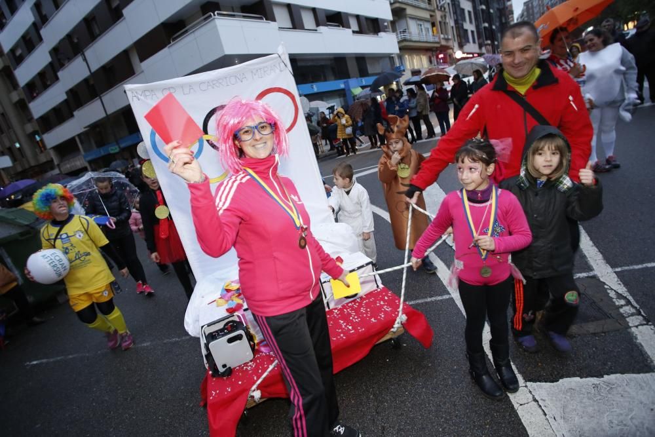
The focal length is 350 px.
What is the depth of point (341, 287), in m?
2.646
